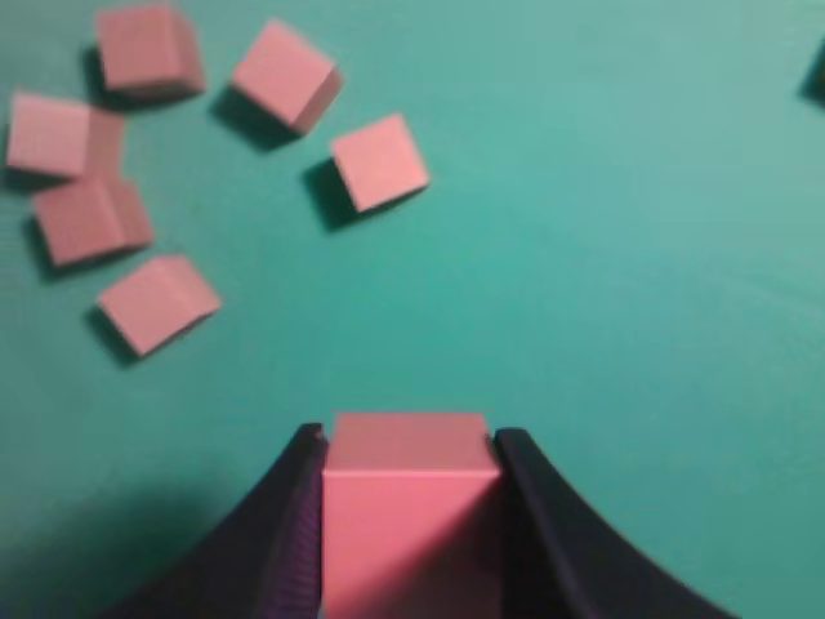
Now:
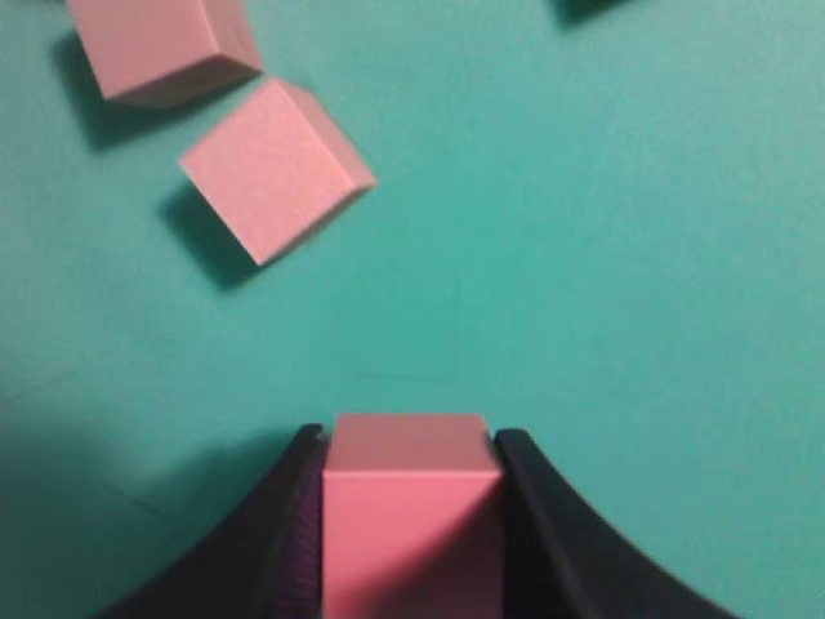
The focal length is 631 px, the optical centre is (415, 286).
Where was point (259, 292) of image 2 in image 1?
[146, 373]
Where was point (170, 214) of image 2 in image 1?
[90, 320]
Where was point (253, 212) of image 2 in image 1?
[140, 330]
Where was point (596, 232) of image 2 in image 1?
[351, 342]
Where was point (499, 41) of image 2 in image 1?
[295, 233]
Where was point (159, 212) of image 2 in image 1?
[83, 318]
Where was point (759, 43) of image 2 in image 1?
[435, 243]
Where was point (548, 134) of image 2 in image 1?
[323, 285]
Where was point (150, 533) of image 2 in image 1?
[62, 534]
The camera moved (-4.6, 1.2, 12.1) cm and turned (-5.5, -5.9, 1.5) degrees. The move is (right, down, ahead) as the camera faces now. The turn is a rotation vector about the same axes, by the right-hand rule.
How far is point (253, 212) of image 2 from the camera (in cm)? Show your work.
Match in image 1: (140, 330)
Lens distortion: small
Corrected for the turn = (140, 330) rotated by (5.5, 5.9, -1.5) degrees = (215, 275)
Parallax in y = 275 - 212 = 63 px
Pixels from centre = 275 - 286 = -11 px
Depth = (focal length × move down - pixels from centre × move ahead) / parallax = (631 × 1.2 - (-11) × 12.1) / 63 = (757.2 - (-133.1)) / 63 = 890.3 / 63 = 14.1 cm
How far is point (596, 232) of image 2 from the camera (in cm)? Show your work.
Match in image 1: (351, 342)
Lens distortion: small
Corrected for the turn = (351, 342) rotated by (5.5, 5.9, -1.5) degrees = (417, 282)
Parallax in x = 417 - 596 = -179 px
Pixels from centre = 417 - 415 = 2 px
Depth = (focal length × move right - pixels from centre × move ahead) / parallax = (631 × (-4.6) - 2 × 12.1) / (-179) = (-2902.6 - 24.2) / (-179) = -2926.8 / (-179) = 16.4 cm
